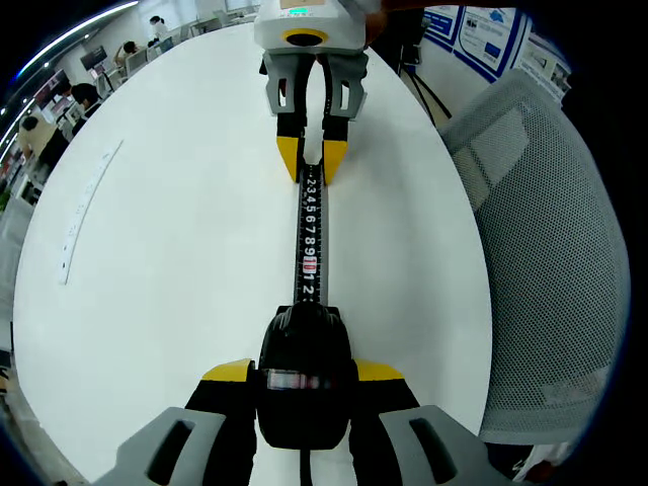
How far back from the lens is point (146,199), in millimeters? Around 214 millimeters.
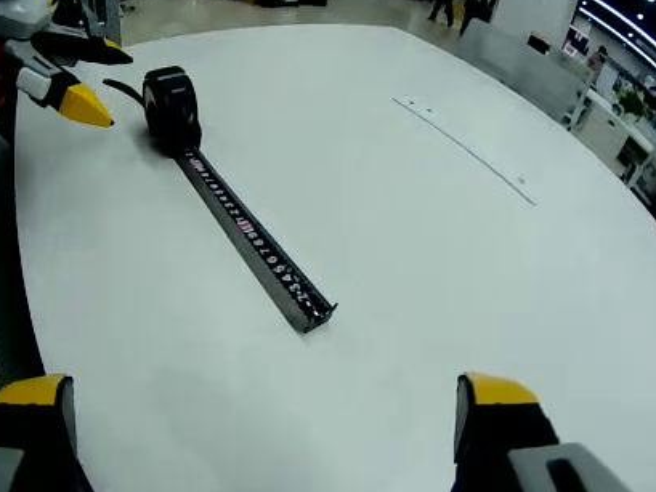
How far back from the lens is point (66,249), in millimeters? Around 225 millimeters.
